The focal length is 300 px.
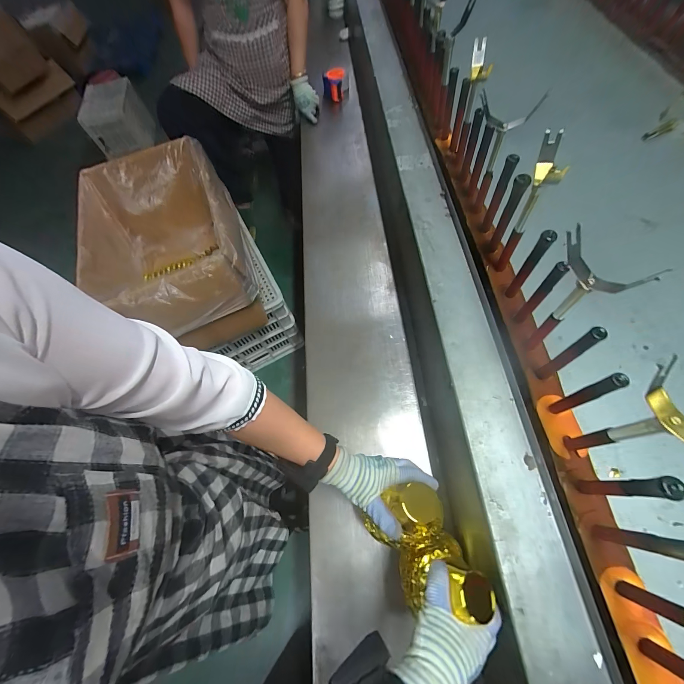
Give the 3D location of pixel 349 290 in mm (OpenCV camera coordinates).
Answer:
(21, -144, 820)

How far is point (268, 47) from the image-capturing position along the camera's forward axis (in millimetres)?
1170

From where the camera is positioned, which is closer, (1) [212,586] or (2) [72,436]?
(2) [72,436]

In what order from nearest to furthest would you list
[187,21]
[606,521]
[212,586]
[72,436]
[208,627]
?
[72,436] < [606,521] < [212,586] < [208,627] < [187,21]

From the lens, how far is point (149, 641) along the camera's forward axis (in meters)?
0.351

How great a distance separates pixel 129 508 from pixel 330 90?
5.393 ft

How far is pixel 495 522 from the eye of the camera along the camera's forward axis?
397 millimetres

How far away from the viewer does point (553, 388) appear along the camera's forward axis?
1.465 feet

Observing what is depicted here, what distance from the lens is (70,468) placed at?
195mm

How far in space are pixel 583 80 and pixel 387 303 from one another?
3.082ft

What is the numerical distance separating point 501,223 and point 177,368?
555mm

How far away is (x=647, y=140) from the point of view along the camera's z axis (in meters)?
0.739

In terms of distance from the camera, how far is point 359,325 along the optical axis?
0.759m

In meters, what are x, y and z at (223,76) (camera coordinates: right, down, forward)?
(-0.462, -1.038, 1.154)

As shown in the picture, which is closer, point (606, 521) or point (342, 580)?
point (606, 521)

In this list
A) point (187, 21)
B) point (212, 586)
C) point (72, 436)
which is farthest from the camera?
point (187, 21)

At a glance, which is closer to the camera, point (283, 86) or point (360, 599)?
point (360, 599)

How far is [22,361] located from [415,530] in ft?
1.477

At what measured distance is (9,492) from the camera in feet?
0.523

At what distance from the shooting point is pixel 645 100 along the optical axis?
89.3 cm

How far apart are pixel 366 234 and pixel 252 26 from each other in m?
0.887

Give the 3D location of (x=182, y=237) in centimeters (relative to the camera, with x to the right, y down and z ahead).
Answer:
(-68.2, -44.9, 126.3)

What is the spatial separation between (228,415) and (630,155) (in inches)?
43.11
